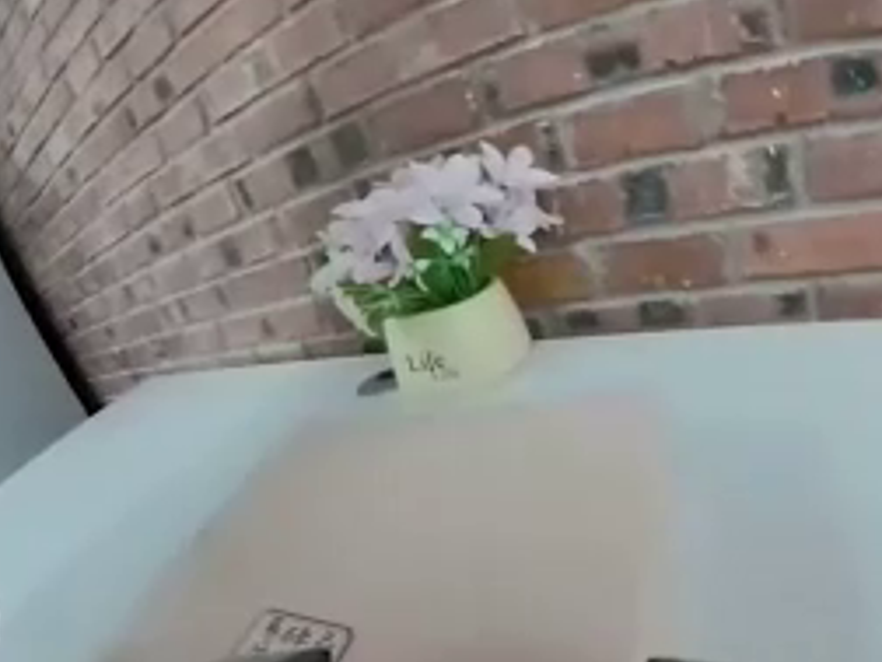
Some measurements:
<question>The pot — real length? Give it in m.</question>
<answer>roughly 0.117 metres</answer>
<question>Give your best guess for how wide the pot is. Give it in m.</question>
<answer>roughly 0.069 metres</answer>
